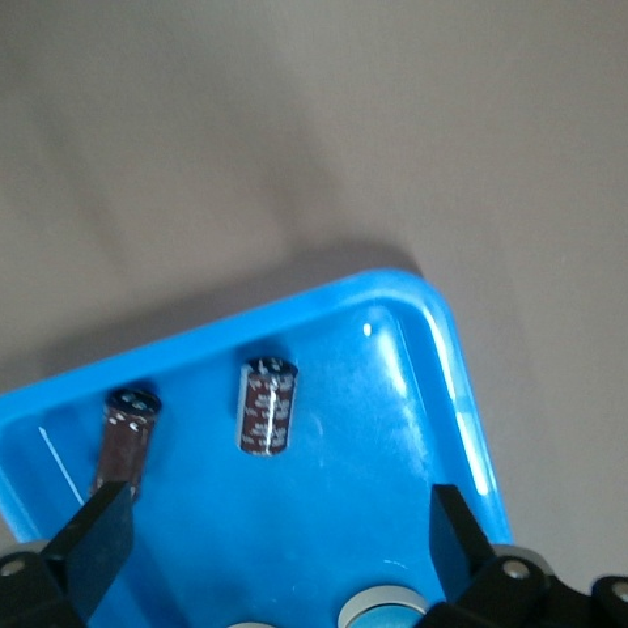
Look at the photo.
closest to fingertips? the electrolytic capacitor @ (132, 411) / the tray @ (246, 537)
Answer:
the electrolytic capacitor
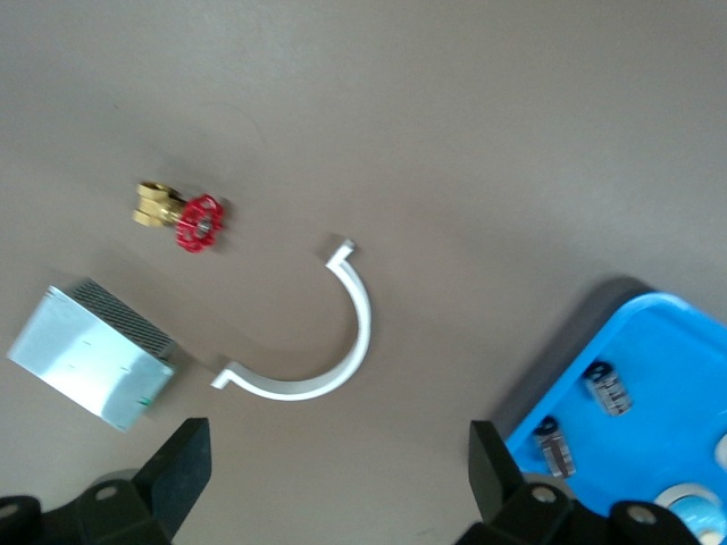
closest to fingertips? the electrolytic capacitor @ (604, 383) / the white curved clip
Answer:
the white curved clip
